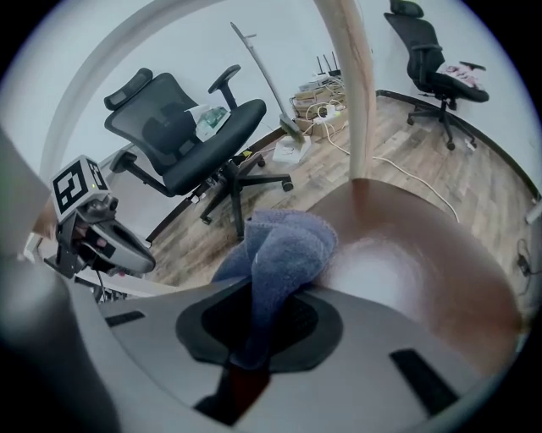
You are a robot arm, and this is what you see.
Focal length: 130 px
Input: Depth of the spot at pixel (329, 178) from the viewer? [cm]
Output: 65.2 cm
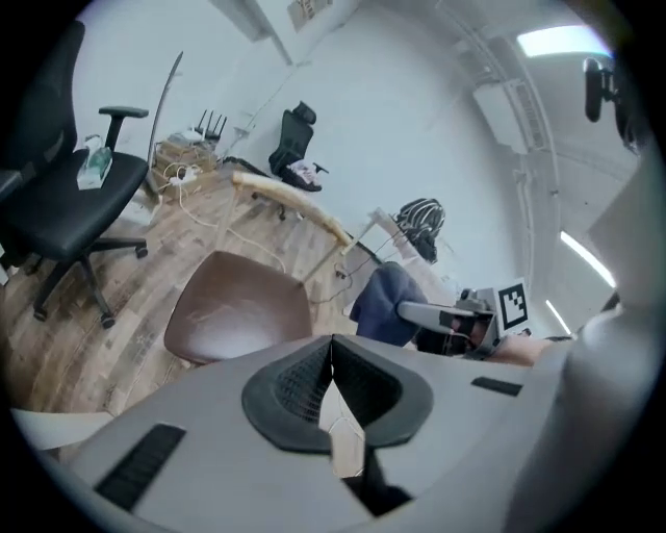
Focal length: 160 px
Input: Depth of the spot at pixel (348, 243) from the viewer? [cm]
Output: 49.3 cm
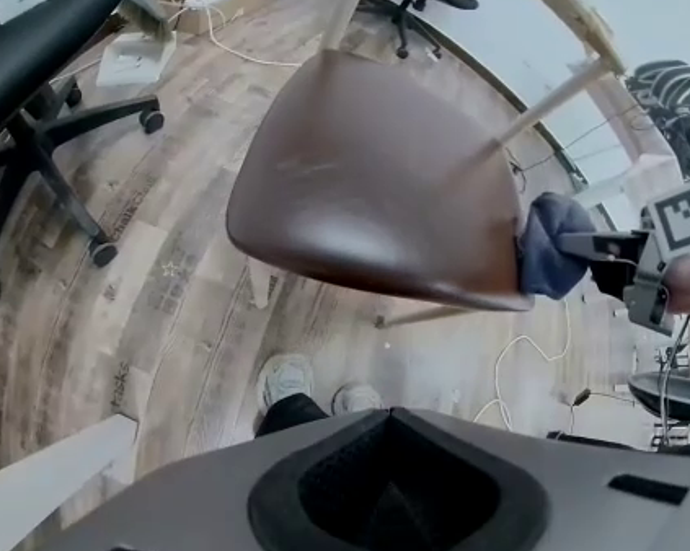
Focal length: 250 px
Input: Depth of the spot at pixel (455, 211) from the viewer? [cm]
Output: 27.2 cm
